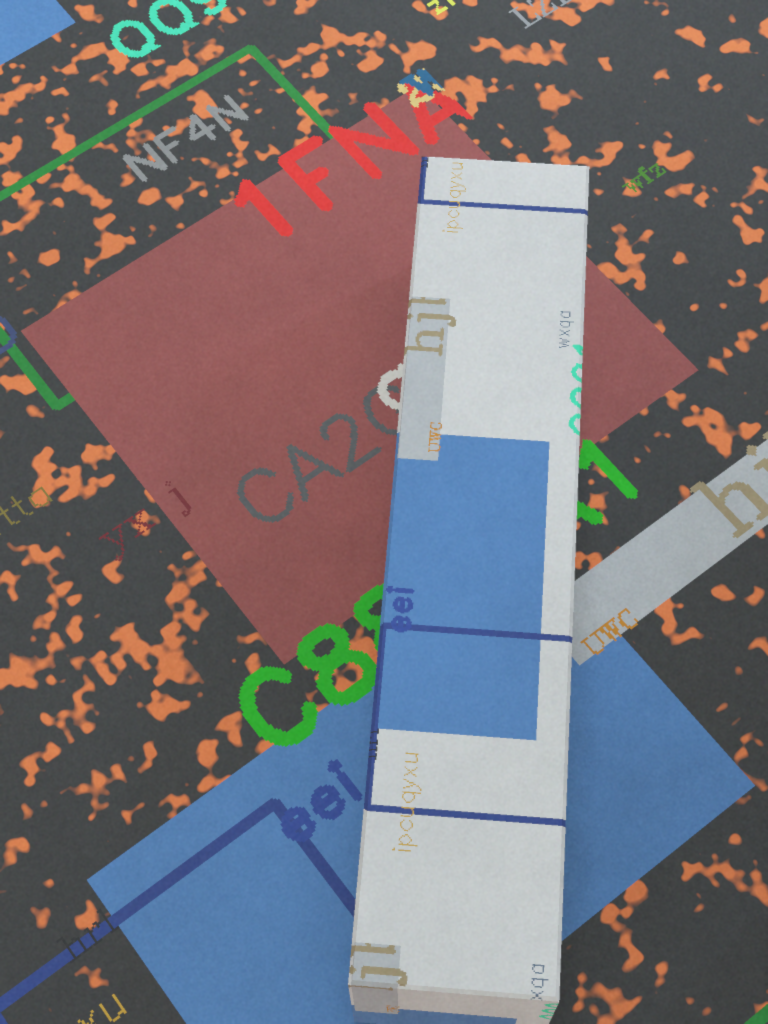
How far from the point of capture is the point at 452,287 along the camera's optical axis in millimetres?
404

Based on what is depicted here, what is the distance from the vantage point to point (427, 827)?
1.140ft

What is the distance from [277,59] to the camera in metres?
0.495

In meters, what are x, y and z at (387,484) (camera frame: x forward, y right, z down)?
(0.434, 0.001, -0.007)

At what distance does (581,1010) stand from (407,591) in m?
0.101

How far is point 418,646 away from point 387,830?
4.1 centimetres

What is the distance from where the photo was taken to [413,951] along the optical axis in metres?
0.337

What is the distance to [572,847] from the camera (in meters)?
0.393

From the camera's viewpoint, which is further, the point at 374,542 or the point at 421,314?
the point at 374,542

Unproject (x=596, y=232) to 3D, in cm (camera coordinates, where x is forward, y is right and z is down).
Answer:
(46.7, 5.9, -7.7)

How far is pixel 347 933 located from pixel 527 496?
10.7 cm

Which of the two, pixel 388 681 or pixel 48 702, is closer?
pixel 388 681

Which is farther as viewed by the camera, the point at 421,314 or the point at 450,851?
the point at 421,314

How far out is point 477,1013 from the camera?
35.3cm

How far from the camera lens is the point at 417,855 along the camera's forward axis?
1.132ft

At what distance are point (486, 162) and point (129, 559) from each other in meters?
0.133

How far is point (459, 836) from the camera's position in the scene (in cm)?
34.7
